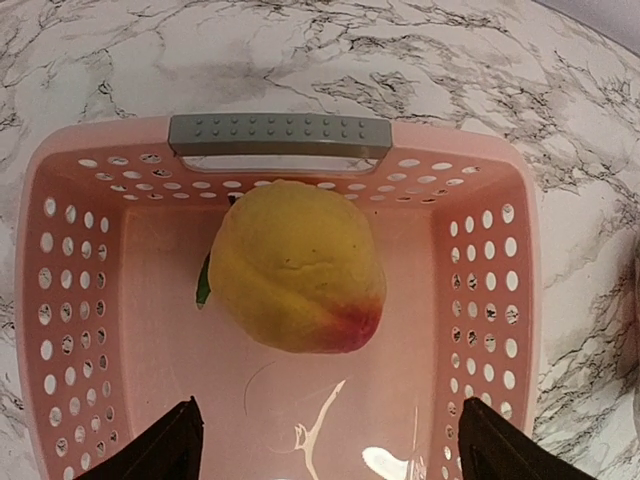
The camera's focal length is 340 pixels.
The distance between the camera and the pink basket seen at x=480, y=300 comes out to 15.4 cm.
The vector from the yellow-orange peach seen at x=294, y=268 to the pink basket seen at x=480, y=300 has a length of 9.7 cm.
In this image, the depth of the yellow-orange peach seen at x=294, y=268 is roughly 11.6 cm.
As for the surface at x=524, y=36 and the surface at x=412, y=428, the farther away is the surface at x=524, y=36.
The surface at x=303, y=395 and the surface at x=233, y=338 are 5.1 cm apart.
In the real scene, the surface at x=412, y=428 and the surface at x=524, y=36 are separated by 34.5 cm, point to point.
The actual distance between the surface at x=400, y=461 and the surface at x=166, y=338 is close to 16.3 cm.
